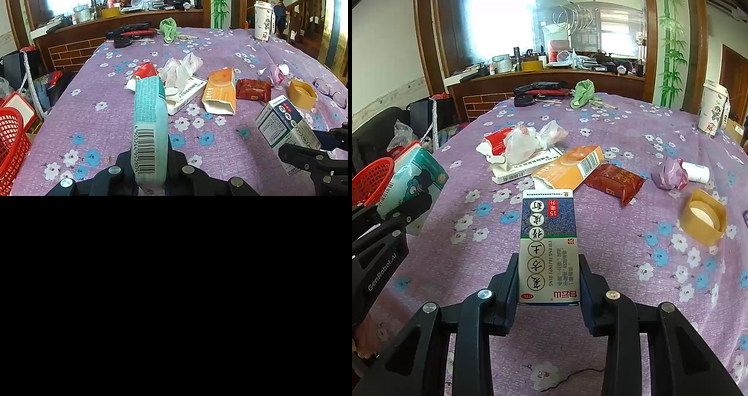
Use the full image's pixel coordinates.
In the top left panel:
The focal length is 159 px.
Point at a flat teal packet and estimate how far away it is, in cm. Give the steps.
Location: (150, 122)
Edge pixels: (132, 133), (168, 135)
Span in the image = √((168 − 132)² + (135 − 133)²) = 36 px
Physical span ≈ 2.1 cm
Depth = focal length × physical span ÷ span in the image = 159 × 2.1 ÷ 36 = 9.3 cm
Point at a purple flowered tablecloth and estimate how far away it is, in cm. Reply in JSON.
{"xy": [106, 133], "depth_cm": 22.4}
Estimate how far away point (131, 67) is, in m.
0.399
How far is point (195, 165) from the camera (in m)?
0.168
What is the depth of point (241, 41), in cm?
53.4
